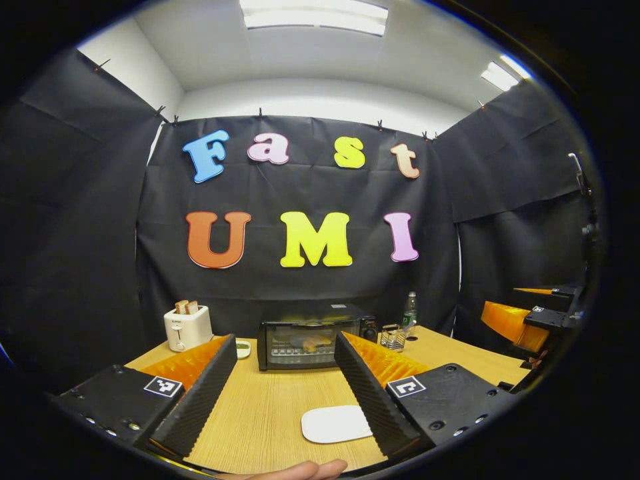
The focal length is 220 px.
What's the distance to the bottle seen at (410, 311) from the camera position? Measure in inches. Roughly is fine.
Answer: 29
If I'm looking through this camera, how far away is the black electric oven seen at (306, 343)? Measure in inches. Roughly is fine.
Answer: 20
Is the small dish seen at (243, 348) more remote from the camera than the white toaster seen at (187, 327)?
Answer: Yes.
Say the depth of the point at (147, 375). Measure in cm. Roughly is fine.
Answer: 5
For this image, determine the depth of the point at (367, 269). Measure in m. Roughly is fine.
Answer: 0.98
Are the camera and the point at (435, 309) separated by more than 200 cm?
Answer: No.
